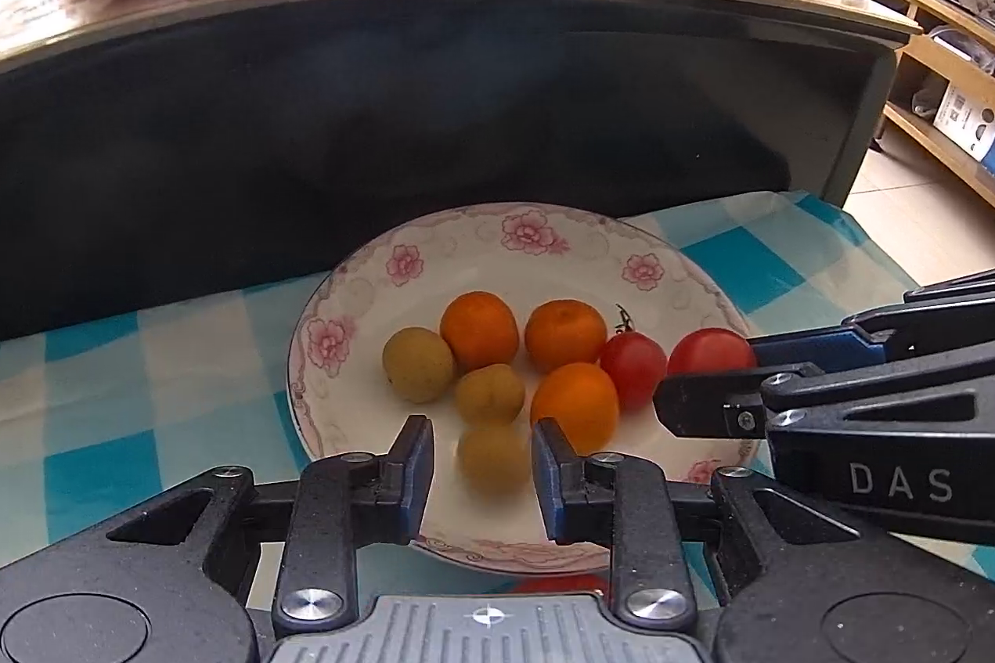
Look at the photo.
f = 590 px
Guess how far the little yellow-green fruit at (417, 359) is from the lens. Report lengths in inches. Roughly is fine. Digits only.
9

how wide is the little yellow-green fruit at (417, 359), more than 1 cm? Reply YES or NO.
YES

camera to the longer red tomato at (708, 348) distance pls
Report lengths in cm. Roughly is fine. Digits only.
17

